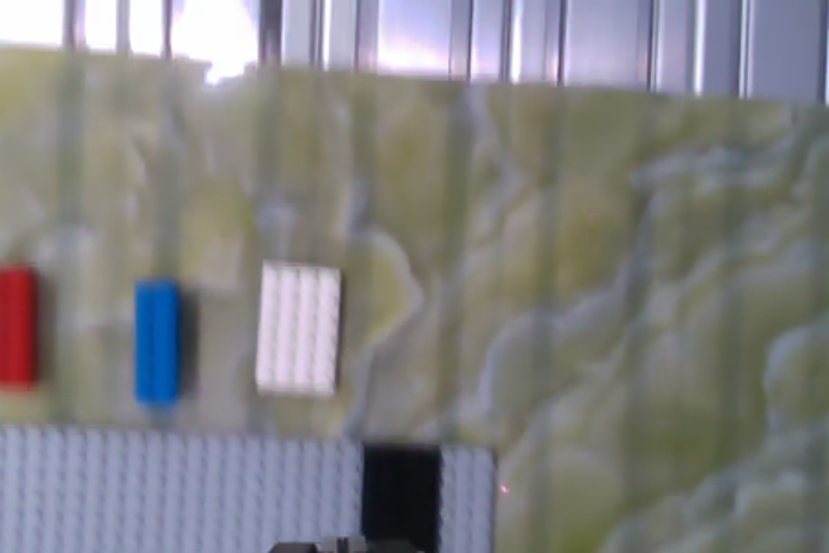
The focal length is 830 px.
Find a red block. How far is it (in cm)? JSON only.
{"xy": [10, 276], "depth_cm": 32.9}
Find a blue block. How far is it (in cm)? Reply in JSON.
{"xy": [157, 294], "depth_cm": 33.2}
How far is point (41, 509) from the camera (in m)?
0.339
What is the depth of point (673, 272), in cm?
35.5
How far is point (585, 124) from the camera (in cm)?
35.2
